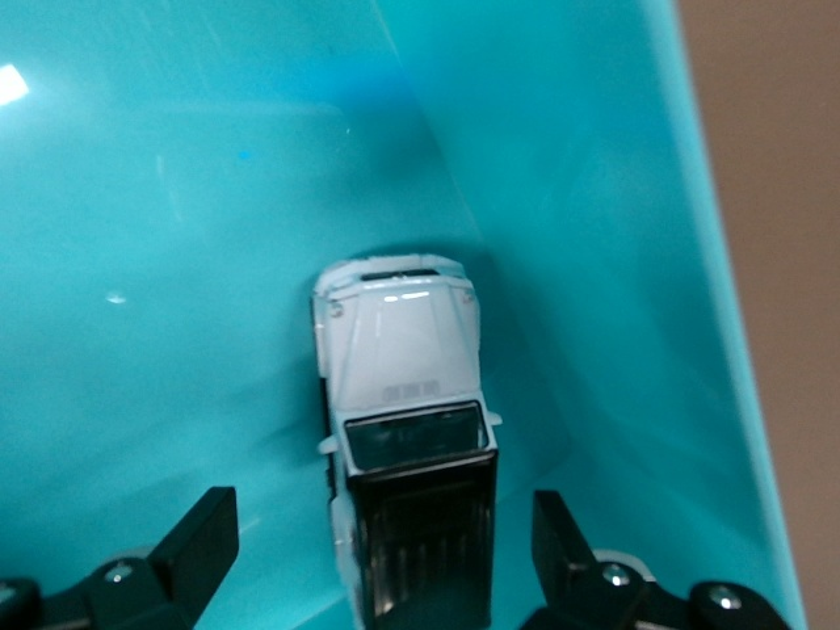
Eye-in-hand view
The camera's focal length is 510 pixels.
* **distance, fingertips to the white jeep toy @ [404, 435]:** 1.2 inches.
